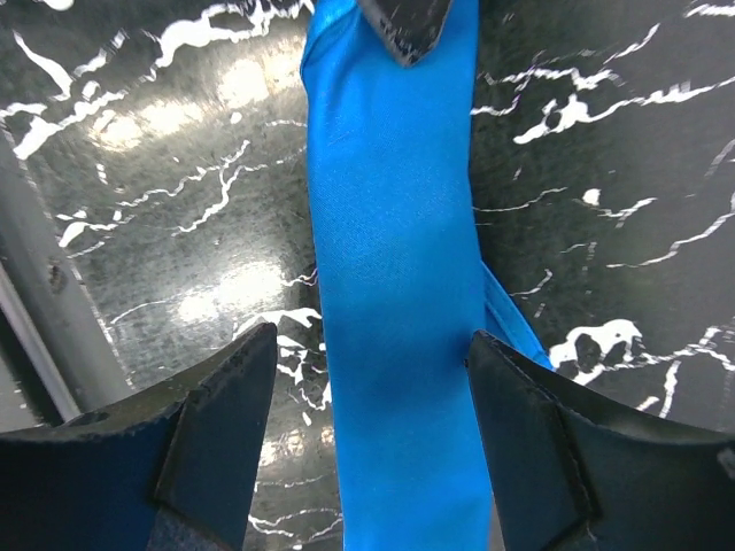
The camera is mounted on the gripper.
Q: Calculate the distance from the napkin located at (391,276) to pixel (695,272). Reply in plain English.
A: ~4.8 inches
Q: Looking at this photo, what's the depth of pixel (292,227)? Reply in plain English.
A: Estimated at 6.7 inches.
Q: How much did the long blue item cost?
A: The photo can't show what the blue item cost, so I can't tell.
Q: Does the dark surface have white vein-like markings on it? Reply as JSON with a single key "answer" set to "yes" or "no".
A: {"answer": "yes"}
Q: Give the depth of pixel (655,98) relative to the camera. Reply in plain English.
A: Approximately 6.2 inches.
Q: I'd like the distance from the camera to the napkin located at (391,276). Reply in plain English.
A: About 5.8 inches.
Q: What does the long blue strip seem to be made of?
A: It seems to be made of fabric.
